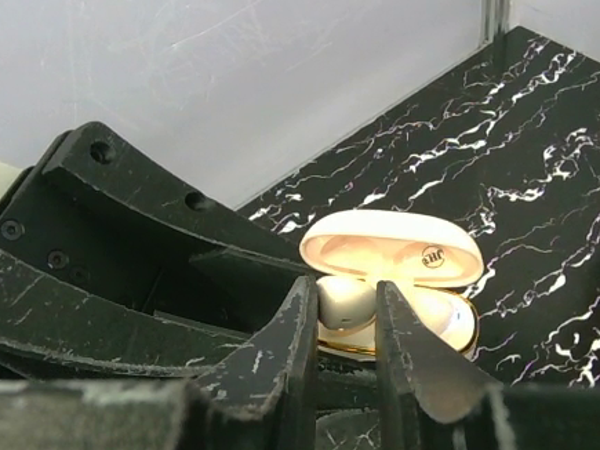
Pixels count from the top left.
**Would you say the surface at [76, 86] or the surface at [366, 398] is farther from the camera?
Options: the surface at [76, 86] | the surface at [366, 398]**
the surface at [76, 86]

**Would you say the surface at [155, 287] or the surface at [385, 199] is farther from the camera?
Options: the surface at [155, 287] | the surface at [385, 199]**
the surface at [385, 199]

**Would you say the surface at [208, 436] or the surface at [82, 256] is farther from the camera?
Options: the surface at [208, 436] | the surface at [82, 256]**
the surface at [82, 256]

**Can you tell how far the surface at [337, 177] is from the camera?
Options: 1271 mm | 2260 mm | 715 mm**
715 mm

**How distant is the surface at [208, 436] from the surface at [366, 398]?
Options: 121 mm | 233 mm**
121 mm

